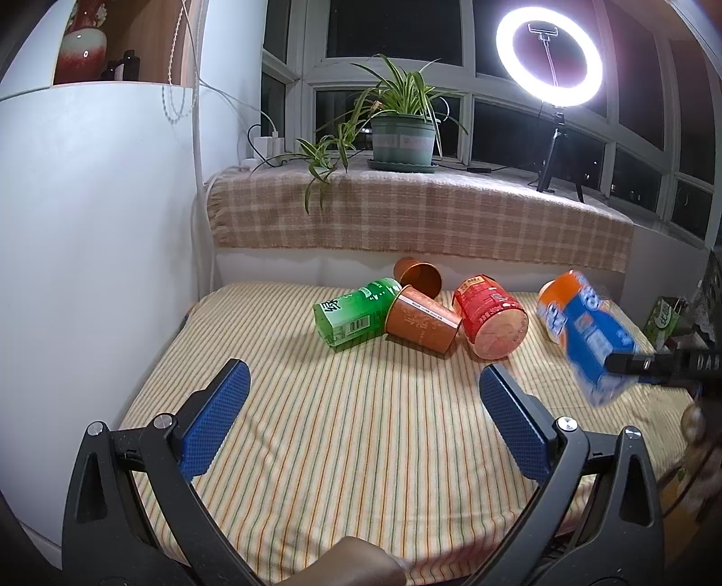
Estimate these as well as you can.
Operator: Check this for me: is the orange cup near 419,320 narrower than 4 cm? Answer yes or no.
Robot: No
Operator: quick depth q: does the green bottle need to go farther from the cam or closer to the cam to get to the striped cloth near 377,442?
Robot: closer
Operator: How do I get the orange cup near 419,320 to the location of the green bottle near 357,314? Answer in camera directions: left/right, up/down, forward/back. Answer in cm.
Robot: 7.4 left, 0.7 up, 0.9 forward
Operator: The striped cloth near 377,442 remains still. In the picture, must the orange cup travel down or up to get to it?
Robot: down
